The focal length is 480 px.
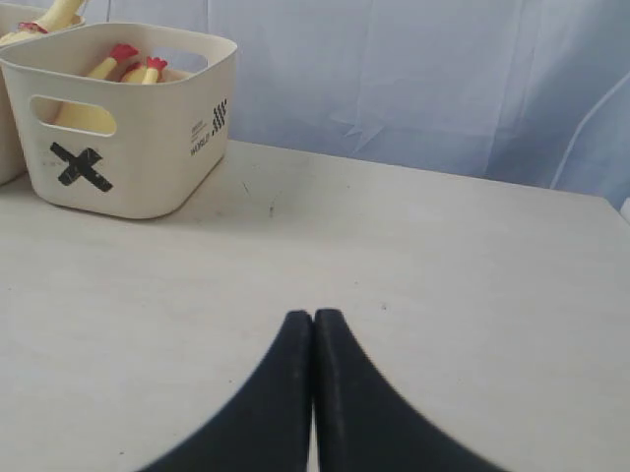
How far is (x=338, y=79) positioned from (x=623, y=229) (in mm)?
436

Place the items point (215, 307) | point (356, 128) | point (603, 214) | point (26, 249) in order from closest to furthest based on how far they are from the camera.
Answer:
point (215, 307) < point (26, 249) < point (603, 214) < point (356, 128)

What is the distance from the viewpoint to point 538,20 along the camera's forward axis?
65.5 centimetres

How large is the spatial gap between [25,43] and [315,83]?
40.7 cm

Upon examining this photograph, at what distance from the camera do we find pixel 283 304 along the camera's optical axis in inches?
15.76

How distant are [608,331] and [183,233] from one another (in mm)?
391

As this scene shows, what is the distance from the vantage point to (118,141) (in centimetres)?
42.4

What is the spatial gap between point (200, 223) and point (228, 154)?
17.4cm

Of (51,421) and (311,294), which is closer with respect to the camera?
(51,421)

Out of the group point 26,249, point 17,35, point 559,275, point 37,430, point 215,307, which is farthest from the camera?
point 17,35

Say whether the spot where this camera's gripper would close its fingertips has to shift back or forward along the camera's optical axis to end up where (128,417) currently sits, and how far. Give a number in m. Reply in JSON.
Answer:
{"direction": "forward", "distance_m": 0.178}

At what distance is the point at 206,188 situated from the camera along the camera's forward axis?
55.5 cm

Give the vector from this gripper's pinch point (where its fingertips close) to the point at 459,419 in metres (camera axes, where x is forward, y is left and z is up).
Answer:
(0.204, -0.095, -0.102)

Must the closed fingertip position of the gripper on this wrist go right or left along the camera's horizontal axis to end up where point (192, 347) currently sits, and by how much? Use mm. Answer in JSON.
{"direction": "left", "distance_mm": 89}

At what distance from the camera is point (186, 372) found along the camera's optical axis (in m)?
0.331

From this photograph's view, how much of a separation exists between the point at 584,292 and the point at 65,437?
1.455ft

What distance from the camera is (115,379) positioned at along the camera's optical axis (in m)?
0.321

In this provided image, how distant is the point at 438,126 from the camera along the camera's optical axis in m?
0.754

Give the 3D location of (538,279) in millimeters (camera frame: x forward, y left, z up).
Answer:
(474, -219, -63)

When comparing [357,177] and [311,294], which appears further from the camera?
[357,177]

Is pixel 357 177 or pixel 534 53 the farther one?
pixel 534 53

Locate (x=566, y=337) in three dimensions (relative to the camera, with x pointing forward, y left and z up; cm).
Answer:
(40.7, -21.0, -10.2)

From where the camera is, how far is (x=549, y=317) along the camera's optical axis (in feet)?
1.402

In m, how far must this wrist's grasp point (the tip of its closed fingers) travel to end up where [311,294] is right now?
0.297

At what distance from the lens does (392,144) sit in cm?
78.4

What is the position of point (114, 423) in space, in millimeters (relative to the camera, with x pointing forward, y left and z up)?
(294, 119, -125)

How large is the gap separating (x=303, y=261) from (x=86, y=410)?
0.713ft
